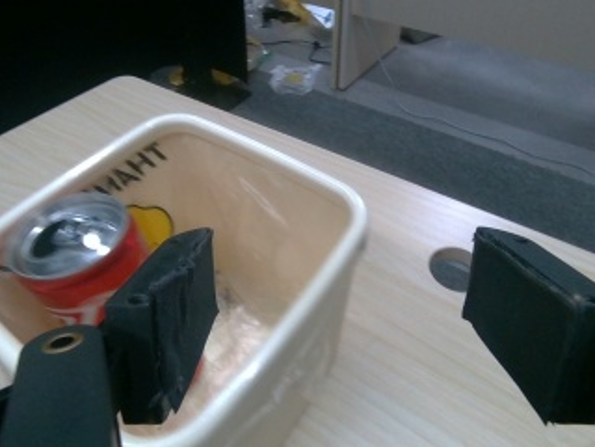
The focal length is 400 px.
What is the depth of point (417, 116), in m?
1.651
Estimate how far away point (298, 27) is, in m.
2.195
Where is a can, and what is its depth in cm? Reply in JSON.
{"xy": [77, 246], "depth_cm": 18.5}
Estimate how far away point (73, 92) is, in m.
1.221
